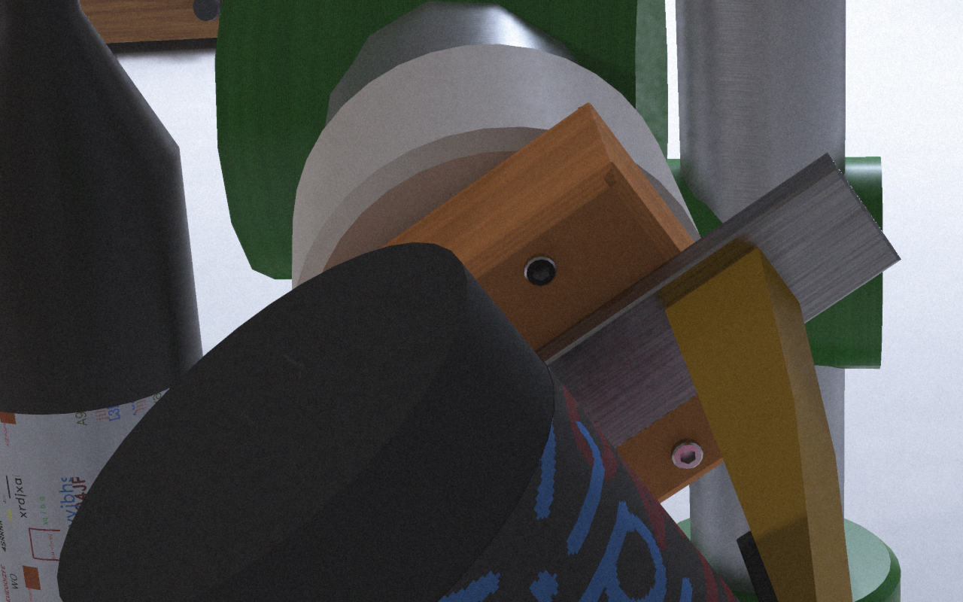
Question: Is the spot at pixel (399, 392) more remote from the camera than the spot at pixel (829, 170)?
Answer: No

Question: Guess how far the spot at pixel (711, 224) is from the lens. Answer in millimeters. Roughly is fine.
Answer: 727 millimeters

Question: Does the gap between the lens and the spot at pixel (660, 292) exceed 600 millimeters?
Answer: No

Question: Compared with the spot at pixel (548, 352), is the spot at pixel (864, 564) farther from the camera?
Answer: Yes

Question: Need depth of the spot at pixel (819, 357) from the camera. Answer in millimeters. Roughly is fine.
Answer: 739 millimeters

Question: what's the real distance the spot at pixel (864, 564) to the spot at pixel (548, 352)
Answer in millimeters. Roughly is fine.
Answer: 524 millimeters

